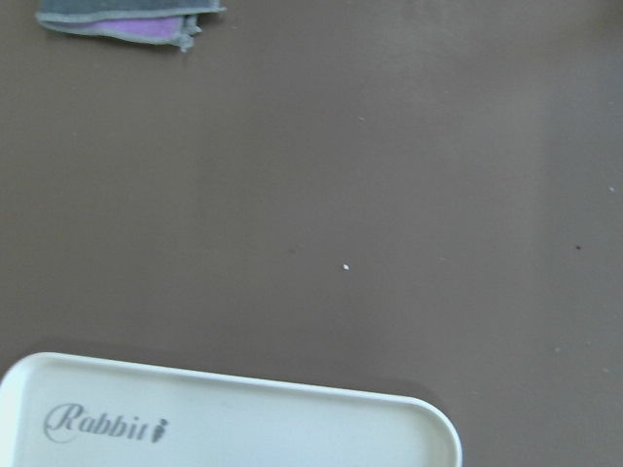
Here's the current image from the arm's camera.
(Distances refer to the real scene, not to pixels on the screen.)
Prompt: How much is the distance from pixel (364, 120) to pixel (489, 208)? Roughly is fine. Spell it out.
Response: Ten centimetres.

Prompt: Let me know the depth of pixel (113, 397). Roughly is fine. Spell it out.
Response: Thirty-one centimetres.

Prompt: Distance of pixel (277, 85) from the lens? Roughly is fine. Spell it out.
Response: Thirty-one centimetres.

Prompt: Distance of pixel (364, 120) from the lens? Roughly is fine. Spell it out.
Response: Thirty-one centimetres.

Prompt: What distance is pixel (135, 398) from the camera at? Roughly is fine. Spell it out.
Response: Thirty centimetres.

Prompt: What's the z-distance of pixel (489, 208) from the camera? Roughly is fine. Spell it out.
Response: Thirty centimetres.

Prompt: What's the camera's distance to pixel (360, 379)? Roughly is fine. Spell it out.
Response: Twenty-nine centimetres.

